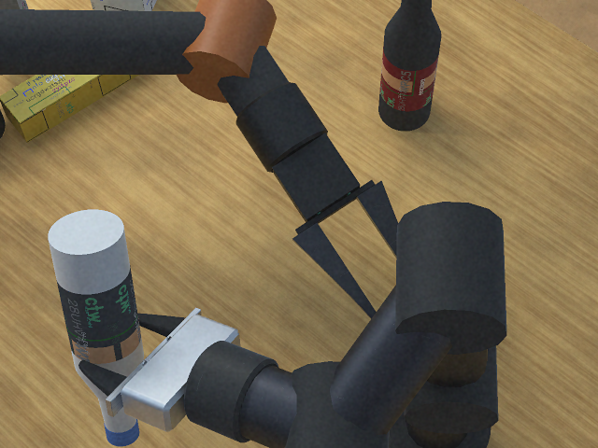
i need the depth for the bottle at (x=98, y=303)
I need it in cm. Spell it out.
ninety-three centimetres
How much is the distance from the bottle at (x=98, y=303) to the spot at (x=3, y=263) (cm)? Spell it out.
thirty-six centimetres
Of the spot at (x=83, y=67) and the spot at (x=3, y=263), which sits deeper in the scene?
the spot at (x=3, y=263)
